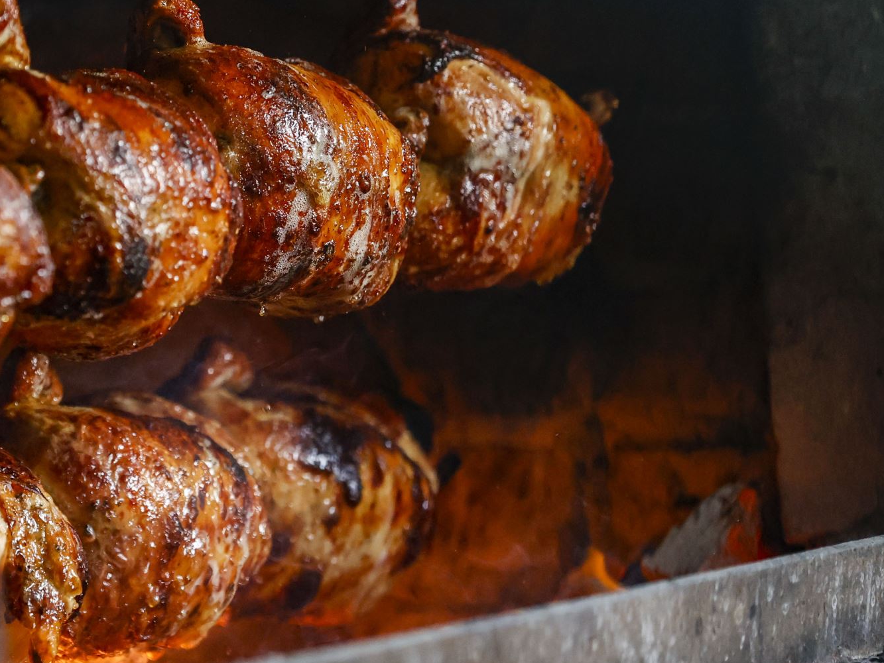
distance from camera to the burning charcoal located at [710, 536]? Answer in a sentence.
The burning charcoal located at [710, 536] appears at a camera distance of 1461 mm.
